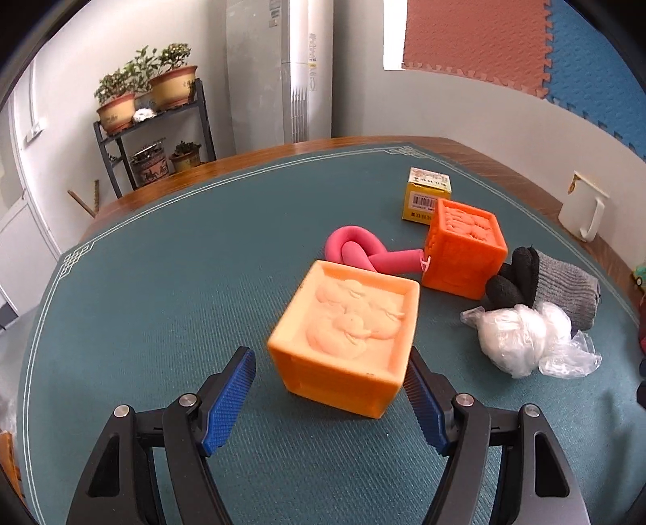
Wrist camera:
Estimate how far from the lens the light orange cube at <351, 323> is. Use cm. Estimated at 10 cm.
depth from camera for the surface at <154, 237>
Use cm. It's 25 cm away.
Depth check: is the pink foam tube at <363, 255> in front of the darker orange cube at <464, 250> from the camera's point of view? no
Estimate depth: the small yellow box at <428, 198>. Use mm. Approximately 218 mm.
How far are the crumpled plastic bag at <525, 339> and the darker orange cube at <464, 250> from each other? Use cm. 7 cm or so.
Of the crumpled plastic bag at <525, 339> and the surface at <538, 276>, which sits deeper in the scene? Probably the surface at <538, 276>.
